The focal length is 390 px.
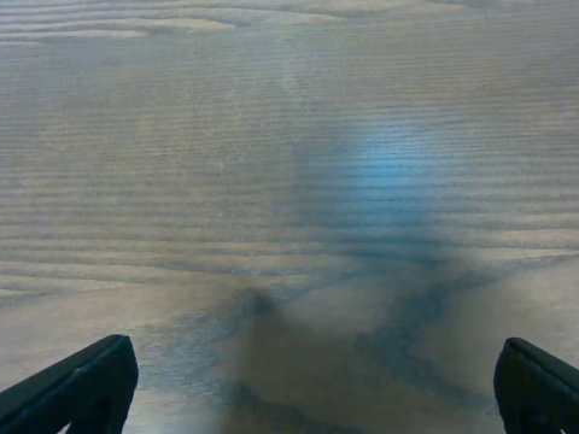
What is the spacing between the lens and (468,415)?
149mm

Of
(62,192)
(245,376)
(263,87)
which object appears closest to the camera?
(245,376)

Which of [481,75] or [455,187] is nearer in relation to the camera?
[455,187]

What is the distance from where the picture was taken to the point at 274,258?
0.188 metres

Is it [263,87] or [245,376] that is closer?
[245,376]

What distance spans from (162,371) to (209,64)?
7.24 inches

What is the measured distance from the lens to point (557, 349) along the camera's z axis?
0.156 m

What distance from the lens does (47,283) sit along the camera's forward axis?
0.638 feet

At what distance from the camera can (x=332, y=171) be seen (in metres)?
0.207

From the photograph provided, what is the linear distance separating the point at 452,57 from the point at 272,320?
19.1 centimetres

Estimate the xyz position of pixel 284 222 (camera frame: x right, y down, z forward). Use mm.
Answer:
(-2, 3, 196)

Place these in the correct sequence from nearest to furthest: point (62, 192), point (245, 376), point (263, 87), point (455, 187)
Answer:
point (245, 376) → point (455, 187) → point (62, 192) → point (263, 87)

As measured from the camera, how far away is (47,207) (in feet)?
0.705

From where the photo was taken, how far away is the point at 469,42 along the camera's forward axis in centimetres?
24.1

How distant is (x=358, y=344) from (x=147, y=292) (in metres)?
0.100

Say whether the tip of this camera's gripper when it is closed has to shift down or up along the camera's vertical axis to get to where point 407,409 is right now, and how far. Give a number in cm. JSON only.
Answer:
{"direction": "down", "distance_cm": 4.3}

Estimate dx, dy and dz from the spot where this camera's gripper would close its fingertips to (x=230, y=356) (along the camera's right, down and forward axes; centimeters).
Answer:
(-2.9, 2.6, 7.4)

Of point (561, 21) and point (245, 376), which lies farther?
point (561, 21)

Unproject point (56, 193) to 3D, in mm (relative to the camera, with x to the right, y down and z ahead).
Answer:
(-126, -13, 218)

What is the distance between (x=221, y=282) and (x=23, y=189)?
0.421 ft

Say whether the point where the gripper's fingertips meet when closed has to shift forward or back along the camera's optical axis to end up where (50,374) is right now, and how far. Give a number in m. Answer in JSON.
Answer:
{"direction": "back", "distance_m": 0.022}

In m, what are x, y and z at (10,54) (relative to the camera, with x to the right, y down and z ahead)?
(-0.191, -0.111, 0.278)

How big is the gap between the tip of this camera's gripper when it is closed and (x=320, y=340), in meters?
0.076

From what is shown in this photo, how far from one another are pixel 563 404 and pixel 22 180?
259mm

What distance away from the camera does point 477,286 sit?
17.1 centimetres

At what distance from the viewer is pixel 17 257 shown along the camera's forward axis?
0.203 m

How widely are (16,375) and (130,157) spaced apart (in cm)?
11.8
